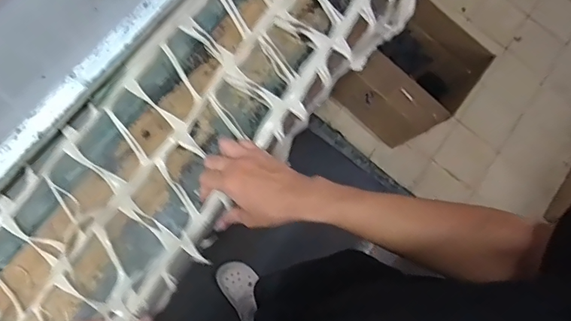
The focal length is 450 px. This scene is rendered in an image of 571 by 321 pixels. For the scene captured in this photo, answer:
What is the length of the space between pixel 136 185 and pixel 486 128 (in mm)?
1790

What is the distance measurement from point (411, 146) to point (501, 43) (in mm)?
623

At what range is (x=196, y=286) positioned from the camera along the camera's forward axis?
4.837ft

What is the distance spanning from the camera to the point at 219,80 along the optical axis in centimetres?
60.5

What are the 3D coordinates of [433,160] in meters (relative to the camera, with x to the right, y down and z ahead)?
(0.577, 0.001, 1.856)

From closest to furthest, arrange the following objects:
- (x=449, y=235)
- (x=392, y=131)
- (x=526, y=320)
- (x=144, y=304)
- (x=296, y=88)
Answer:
1. (x=526, y=320)
2. (x=449, y=235)
3. (x=144, y=304)
4. (x=296, y=88)
5. (x=392, y=131)

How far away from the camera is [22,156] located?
1.609ft

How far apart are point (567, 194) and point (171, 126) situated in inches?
66.66

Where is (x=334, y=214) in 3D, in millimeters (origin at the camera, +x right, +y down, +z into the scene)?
(52, 60, 502)

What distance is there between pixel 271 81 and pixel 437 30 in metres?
1.123

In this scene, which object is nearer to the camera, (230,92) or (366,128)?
(230,92)

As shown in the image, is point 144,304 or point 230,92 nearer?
point 144,304

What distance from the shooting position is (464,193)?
1.859 meters

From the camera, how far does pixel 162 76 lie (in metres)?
0.608

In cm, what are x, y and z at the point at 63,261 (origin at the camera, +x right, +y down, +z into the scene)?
(-26.5, 12.0, 50.7)

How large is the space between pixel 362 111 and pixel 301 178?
128.4cm

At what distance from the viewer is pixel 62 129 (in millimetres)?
552

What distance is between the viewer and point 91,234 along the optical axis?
0.539 metres

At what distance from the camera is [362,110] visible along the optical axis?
5.788 ft

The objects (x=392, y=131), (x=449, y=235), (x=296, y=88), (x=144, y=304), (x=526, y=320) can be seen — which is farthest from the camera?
(x=392, y=131)

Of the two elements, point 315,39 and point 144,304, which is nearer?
point 144,304

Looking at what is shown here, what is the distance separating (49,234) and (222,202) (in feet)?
0.718

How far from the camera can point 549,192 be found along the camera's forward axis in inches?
72.01
